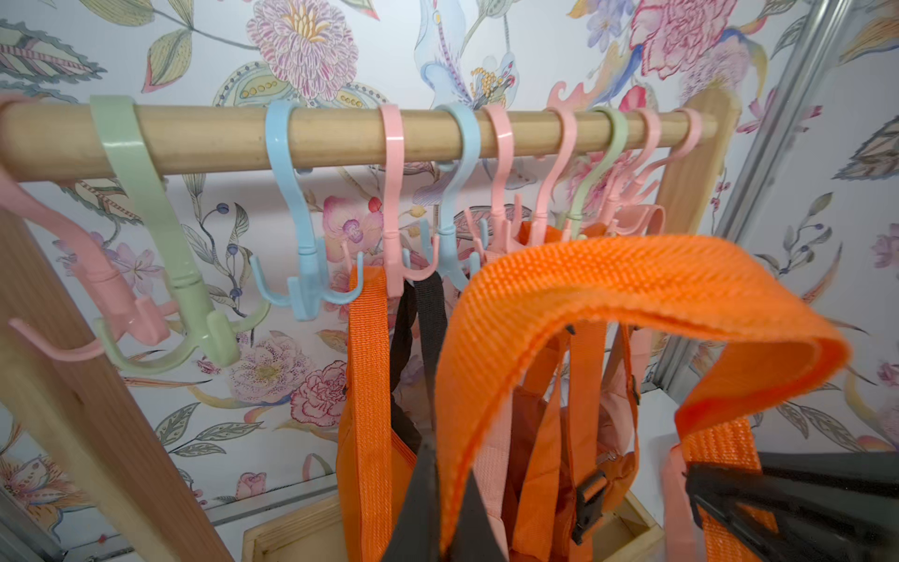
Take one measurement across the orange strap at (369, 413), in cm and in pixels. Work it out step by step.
True span ≈ 2.4 cm
Endpoints: (354, 414), (389, 413)
Span in the image = √((389 − 354)² + (414 − 413)²) = 35 px
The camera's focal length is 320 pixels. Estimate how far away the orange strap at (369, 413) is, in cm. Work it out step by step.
Distance = focal length × true span ÷ span in the image = 320 × 2.4 ÷ 35 = 21.9 cm
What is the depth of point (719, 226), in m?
0.61
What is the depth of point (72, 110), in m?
0.12
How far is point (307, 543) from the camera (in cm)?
47.4
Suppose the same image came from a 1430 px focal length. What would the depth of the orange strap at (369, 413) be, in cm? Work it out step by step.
Distance = focal length × true span ÷ span in the image = 1430 × 2.4 ÷ 35 = 98.1 cm
